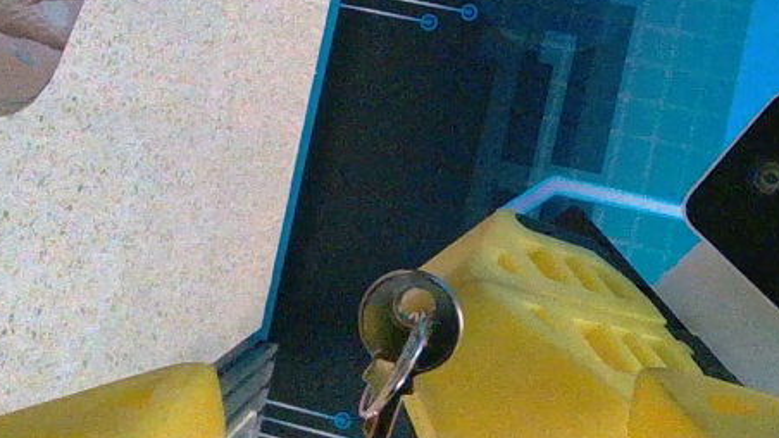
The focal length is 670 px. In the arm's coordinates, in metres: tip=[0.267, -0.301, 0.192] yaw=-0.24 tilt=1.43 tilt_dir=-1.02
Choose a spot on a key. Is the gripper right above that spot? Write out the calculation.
Key: at (412, 318)
Where the gripper would land: (424, 399)
Offset right in the image ≈ 0.010 m
Offset up in the image ≈ 0.004 m
Image right, in the arm's axes = (cos(yaw), sin(yaw)) = (cos(-0.24), sin(-0.24)) = (0.971, -0.238)
Image up, in the arm's axes = (-sin(yaw), cos(yaw)) = (0.238, 0.971)
Move = offset right * image right + offset up * image up = 0.010 * (0.971, -0.238) + 0.004 * (0.238, 0.971) = (0.011, 0.002) m
New position = tip + move = (0.267, -0.301) + (0.011, 0.002) = (0.278, -0.299) m
Length of the move = sqrt(0.011^2 + 0.002^2) = 0.011 m
Lined up (within 0.02 m)? 0.011 < 0.02, so yes
